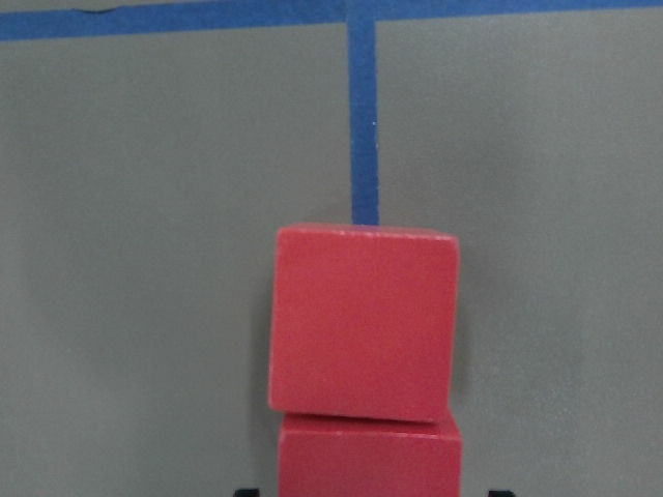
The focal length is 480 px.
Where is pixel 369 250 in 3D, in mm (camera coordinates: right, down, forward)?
(10, 1, 126)

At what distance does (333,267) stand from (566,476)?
13.1 centimetres

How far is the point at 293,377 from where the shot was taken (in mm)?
130

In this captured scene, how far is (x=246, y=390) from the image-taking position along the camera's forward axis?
0.184m

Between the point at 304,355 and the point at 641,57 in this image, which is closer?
the point at 304,355

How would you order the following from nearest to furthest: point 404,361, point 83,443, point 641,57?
point 404,361 < point 641,57 < point 83,443

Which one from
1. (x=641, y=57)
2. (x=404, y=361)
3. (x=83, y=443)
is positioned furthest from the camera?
(x=83, y=443)

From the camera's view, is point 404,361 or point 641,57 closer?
point 404,361

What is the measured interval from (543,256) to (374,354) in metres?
0.083

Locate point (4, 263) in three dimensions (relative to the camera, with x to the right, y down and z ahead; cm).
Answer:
(-12.7, 0.7, 18.5)

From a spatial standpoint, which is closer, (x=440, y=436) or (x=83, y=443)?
(x=440, y=436)

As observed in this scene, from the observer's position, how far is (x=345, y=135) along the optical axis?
17.3 cm

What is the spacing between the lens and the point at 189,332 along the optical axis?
7.20 inches

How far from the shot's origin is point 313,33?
0.560 ft

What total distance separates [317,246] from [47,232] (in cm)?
11.9

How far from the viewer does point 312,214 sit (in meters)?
0.176

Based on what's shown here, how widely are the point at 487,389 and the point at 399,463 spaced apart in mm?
62

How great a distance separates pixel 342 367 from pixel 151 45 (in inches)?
5.28

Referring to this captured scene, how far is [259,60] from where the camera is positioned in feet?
0.566

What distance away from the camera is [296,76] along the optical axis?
17.2cm

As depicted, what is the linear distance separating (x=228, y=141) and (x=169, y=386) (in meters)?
0.097

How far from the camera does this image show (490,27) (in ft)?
0.549

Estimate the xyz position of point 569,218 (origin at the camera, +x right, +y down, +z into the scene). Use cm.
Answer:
(8.5, -1.0, 17.1)
